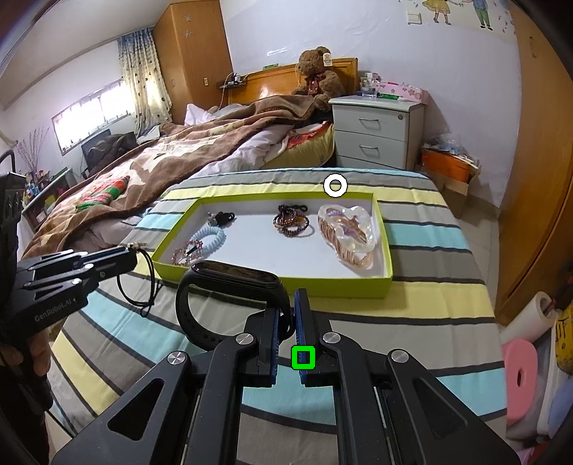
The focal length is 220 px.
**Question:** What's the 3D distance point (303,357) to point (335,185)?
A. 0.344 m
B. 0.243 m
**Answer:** A. 0.344 m

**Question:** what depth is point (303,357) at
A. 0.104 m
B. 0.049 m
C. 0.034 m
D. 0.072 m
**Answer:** D. 0.072 m

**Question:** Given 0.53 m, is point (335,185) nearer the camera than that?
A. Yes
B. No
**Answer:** A. Yes

